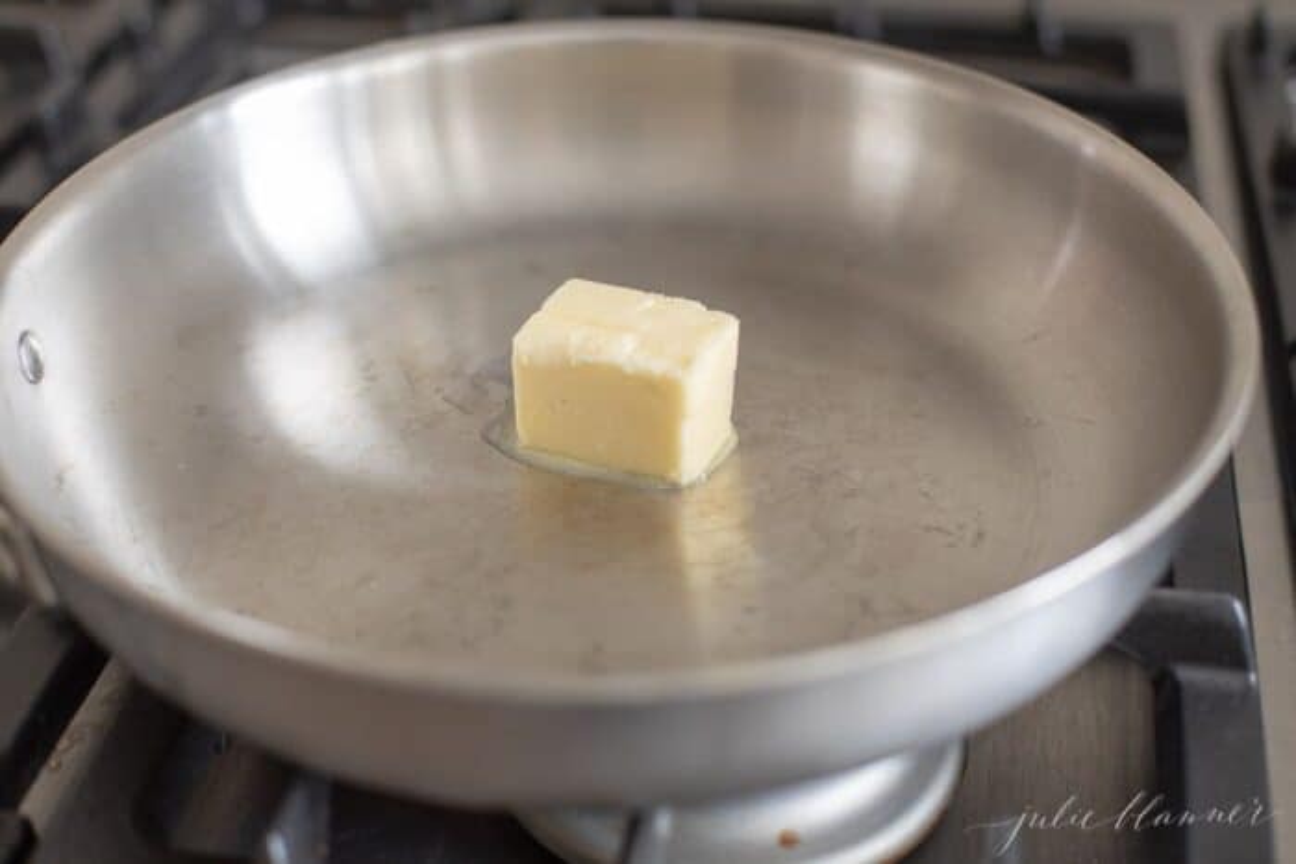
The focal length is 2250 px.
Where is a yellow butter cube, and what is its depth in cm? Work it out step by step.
Position in the image: (626, 380)
Edge pixels: (513, 357), (732, 402)
Size in pixels = √((732 - 513)² + (402 - 357)²) = 224 px
Real size ≈ 5.2 cm
Distance from the camera = focal length · real size / size in pixels = 2250 · 5.2 / 224 = 52.2 cm
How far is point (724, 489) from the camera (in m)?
0.530
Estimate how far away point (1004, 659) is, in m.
0.409
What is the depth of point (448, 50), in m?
0.612
